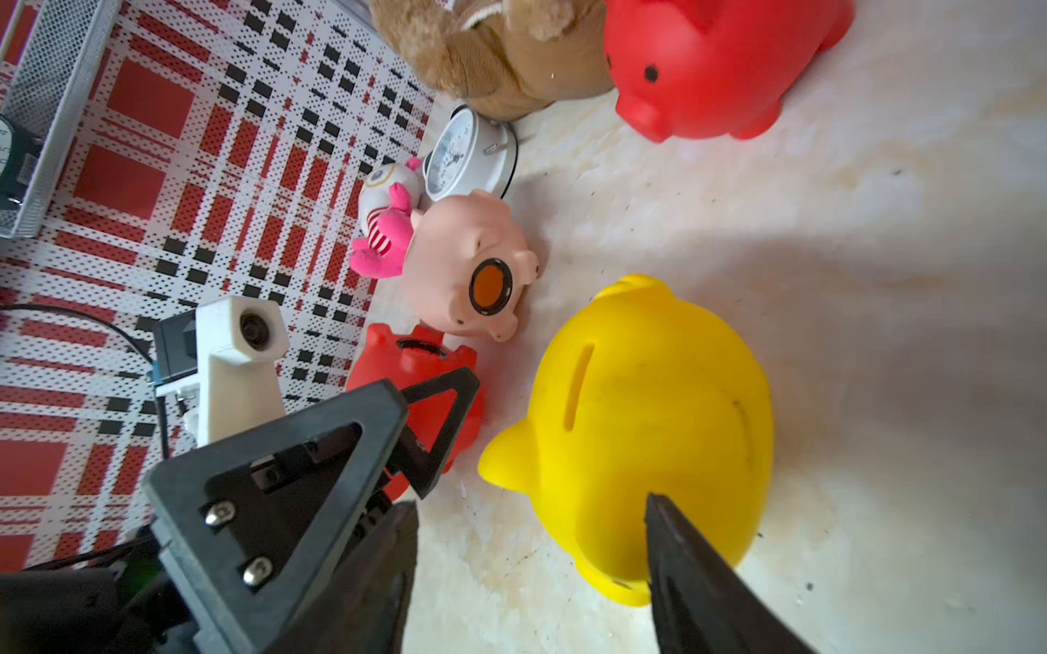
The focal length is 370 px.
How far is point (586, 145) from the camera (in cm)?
32.7
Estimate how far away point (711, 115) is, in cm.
19.2
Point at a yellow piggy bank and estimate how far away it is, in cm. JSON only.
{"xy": [649, 414], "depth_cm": 11.2}
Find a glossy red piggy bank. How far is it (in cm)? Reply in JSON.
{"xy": [706, 62], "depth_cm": 16.9}
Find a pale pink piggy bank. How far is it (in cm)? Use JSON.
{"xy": [470, 264], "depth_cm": 29.0}
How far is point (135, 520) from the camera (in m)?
0.545
